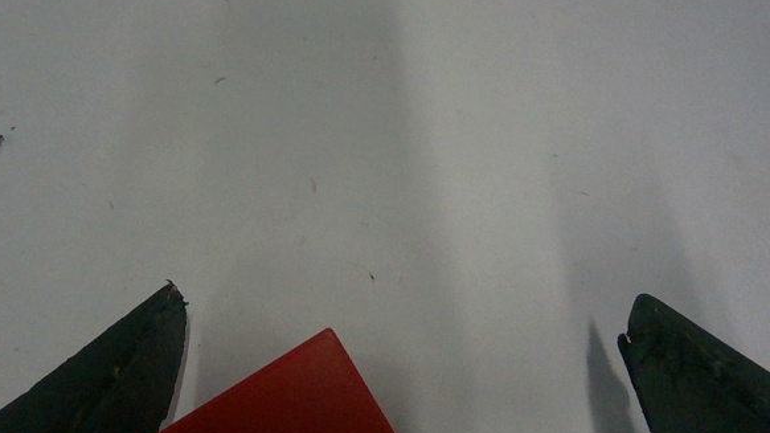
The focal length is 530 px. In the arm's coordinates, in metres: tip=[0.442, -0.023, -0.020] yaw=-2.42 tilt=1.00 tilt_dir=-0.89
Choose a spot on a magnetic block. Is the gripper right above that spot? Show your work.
Magnetic block: at (277, 431)
Going straight down, the gripper lands at: (398, 319)
Gap right in the picture ≈ -0.020 m
Gap up in the picture ≈ -0.023 m
Picture right, in the arm's axes = (cos(yaw), sin(yaw)) = (cos(-2.42), sin(-2.42)) = (-0.751, -0.661)
Picture up, in the arm's axes = (-sin(yaw), cos(yaw)) = (0.661, -0.751)
Move = gap right · picture right + gap up · picture up = -0.020 · (-0.751, -0.661) + (-0.023) · (0.661, -0.751) = (0.000, 0.030) m
Goal = tip + move = (0.442, -0.023) + (0.000, 0.030) = (0.442, 0.007) m
Distance to move = √(0.000² + 0.030²) = 0.030 m
Lined up (within 0.02 m)? 0.030 ≥ 0.02, so no
